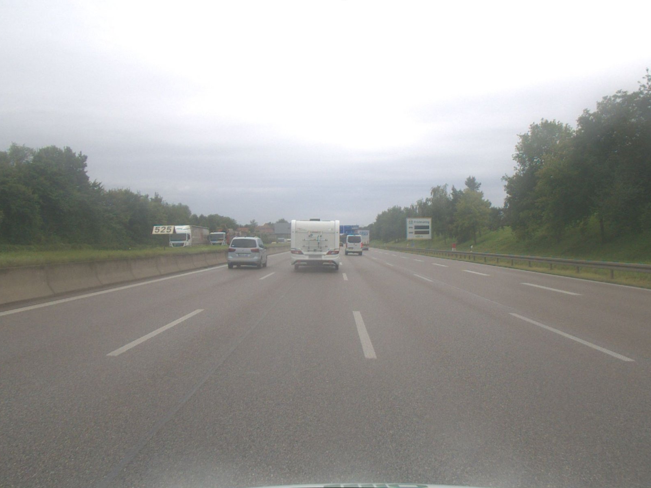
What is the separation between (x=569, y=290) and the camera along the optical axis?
70.8 ft

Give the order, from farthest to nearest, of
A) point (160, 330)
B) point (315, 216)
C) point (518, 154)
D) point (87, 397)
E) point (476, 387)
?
point (518, 154), point (315, 216), point (160, 330), point (476, 387), point (87, 397)

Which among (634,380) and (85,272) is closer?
(634,380)

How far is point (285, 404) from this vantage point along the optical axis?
620 cm

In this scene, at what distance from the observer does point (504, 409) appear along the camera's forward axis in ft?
20.1

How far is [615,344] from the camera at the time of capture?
33.1ft

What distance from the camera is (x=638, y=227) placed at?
48.3m

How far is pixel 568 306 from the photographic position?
16.1 meters

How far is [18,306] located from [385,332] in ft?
29.0

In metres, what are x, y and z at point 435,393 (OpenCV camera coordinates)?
(1.12, 1.45, 6.66)

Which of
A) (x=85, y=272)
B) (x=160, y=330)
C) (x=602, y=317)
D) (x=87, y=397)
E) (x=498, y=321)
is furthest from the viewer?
(x=85, y=272)

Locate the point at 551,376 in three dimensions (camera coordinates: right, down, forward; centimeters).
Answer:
(260, 146, 751)

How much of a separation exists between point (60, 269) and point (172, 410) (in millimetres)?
13491

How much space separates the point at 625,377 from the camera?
757 cm

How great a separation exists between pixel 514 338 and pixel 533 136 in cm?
6351

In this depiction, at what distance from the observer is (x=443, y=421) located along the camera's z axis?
225 inches

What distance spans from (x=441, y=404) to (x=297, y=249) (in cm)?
2577

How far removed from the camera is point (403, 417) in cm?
572

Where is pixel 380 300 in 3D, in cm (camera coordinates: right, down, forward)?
(143, 141, 1723)

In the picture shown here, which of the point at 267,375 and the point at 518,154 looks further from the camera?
the point at 518,154

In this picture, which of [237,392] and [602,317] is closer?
[237,392]

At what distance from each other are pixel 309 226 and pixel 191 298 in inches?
581

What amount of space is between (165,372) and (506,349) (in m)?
4.82
